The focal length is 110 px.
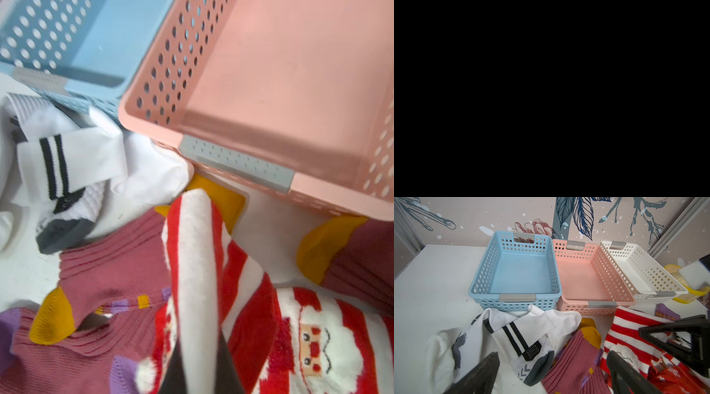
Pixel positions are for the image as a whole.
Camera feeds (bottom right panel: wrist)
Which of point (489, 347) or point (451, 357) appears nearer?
point (451, 357)

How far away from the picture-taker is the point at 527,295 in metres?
0.253

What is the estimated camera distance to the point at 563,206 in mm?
470

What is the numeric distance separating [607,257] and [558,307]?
0.270 metres

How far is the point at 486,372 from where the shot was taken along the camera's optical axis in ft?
0.257

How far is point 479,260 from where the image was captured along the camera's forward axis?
42.2 centimetres

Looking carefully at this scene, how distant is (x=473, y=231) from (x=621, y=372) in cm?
61.4

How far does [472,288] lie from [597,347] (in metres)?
0.315

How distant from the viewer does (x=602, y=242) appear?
50.4cm

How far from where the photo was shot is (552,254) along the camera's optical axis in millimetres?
388

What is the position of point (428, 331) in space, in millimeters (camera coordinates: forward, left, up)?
(253, 282, -83)

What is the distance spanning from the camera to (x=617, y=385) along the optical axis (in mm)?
82

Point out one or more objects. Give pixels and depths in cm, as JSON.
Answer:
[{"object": "white basket", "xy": [641, 268], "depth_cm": 51.6}, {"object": "blue basket", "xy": [482, 270], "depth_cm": 29.6}, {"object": "maroon sock", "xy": [575, 361], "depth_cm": 24.4}, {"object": "white sock", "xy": [521, 333], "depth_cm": 26.3}]

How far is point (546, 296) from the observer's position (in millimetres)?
259

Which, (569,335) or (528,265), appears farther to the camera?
(528,265)

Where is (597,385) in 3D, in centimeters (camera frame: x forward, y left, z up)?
(23.3, -9.6, -18.2)

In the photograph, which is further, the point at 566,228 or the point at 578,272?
the point at 566,228

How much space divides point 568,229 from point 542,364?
0.538 meters
